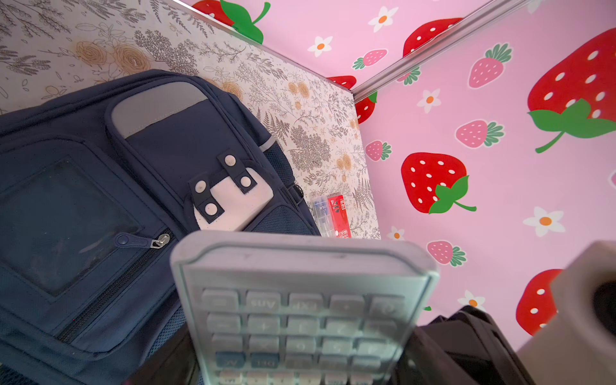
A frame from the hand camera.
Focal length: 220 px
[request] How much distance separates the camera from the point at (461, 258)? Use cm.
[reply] Roughly 60.5 centimeters.
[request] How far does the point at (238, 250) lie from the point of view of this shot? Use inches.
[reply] Roughly 2.6 inches.
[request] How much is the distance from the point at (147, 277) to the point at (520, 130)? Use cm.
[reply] Roughly 76.7 centimeters.
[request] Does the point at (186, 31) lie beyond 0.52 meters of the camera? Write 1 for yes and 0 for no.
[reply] 0
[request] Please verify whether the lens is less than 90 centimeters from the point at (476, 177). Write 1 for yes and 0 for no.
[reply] 1
